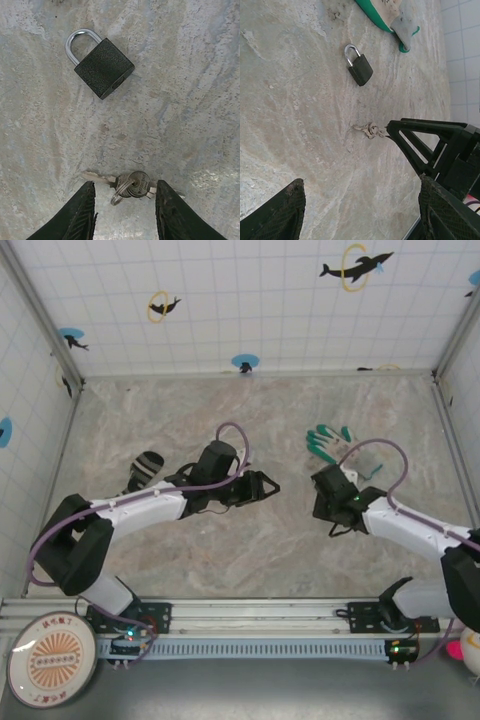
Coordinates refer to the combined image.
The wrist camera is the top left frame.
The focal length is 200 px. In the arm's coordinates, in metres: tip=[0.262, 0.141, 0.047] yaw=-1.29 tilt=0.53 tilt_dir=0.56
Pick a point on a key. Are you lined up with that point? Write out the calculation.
Key: at (129, 184)
Going straight down, the gripper lands at: (134, 173)
Offset right in the picture ≈ -0.003 m
Offset up in the picture ≈ -0.007 m
Picture right, in the arm's axes = (cos(yaw), sin(yaw)) = (cos(-1.29), sin(-1.29)) = (0.277, -0.961)
Picture up, in the arm's axes = (-sin(yaw), cos(yaw)) = (0.961, 0.277)
Move = offset right · picture right + offset up · picture up = -0.003 · (0.277, -0.961) + (-0.007) · (0.961, 0.277) = (-0.008, 0.001) m
Goal = tip + move = (0.262, 0.141) + (-0.008, 0.001) = (0.254, 0.142) m
Distance to move = √((-0.008)² + 0.001²) = 0.008 m
Lined up (within 0.02 m)? 0.008 < 0.02, so yes
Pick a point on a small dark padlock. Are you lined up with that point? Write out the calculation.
Small dark padlock: at (102, 67)
Going straight down, the gripper lands at: (134, 173)
Offset right in the picture ≈ -0.019 m
Offset up in the picture ≈ 0.071 m
Picture right, in the arm's axes = (cos(yaw), sin(yaw)) = (cos(-1.29), sin(-1.29)) = (0.277, -0.961)
Picture up, in the arm's axes = (-sin(yaw), cos(yaw)) = (0.961, 0.277)
Move = offset right · picture right + offset up · picture up = -0.019 · (0.277, -0.961) + 0.071 · (0.961, 0.277) = (0.063, 0.038) m
Goal = tip + move = (0.262, 0.141) + (0.063, 0.038) = (0.325, 0.179) m
Distance to move = √(0.063² + 0.038²) = 0.074 m
Lined up (within 0.02 m)? 0.074 ≥ 0.02, so no
